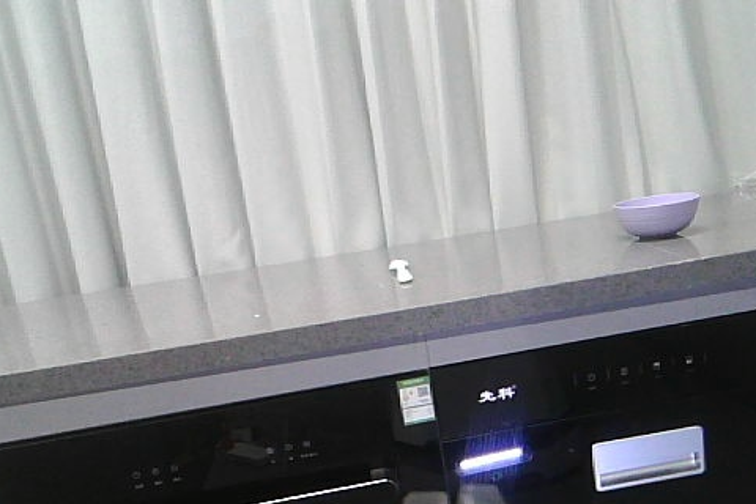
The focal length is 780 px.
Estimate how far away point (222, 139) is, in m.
1.538
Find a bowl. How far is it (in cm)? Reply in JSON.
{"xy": [655, 216], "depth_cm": 124.2}
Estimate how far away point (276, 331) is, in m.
0.986
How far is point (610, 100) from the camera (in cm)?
161.2
